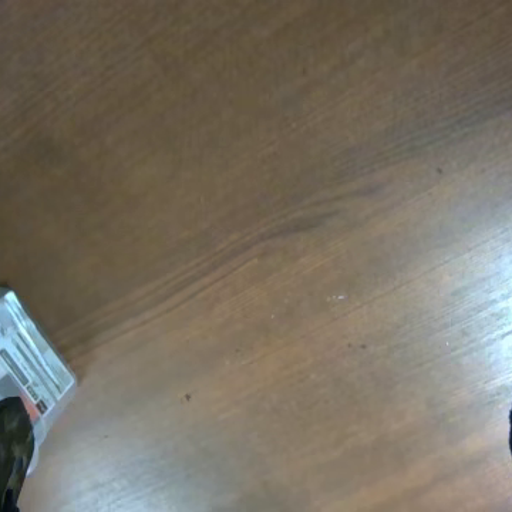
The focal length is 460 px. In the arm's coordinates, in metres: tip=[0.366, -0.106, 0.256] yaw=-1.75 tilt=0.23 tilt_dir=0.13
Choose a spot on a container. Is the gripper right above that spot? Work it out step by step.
Container: at (16, 349)
Where the gripper would land: (279, 226)
Error right in the image ≈ -0.197 m
Error up in the image ≈ -0.092 m
Image right, in the arm's axes = (cos(yaw), sin(yaw)) = (cos(-1.75), sin(-1.75)) = (-0.178, -0.984)
Image up, in the arm's axes = (-sin(yaw), cos(yaw)) = (0.984, -0.178)
Move = error right * image right + error up * image up = -0.197 * (-0.178, -0.984) + (-0.092) * (0.984, -0.178) = (-0.055, 0.210) m
Goal = tip + move = (0.366, -0.106) + (-0.055, 0.210) = (0.311, 0.104) m
Length of the move = sqrt((-0.055)^2 + 0.210^2) = 0.217 m
Lined up (within 0.02 m)? 0.217 >= 0.02, so no
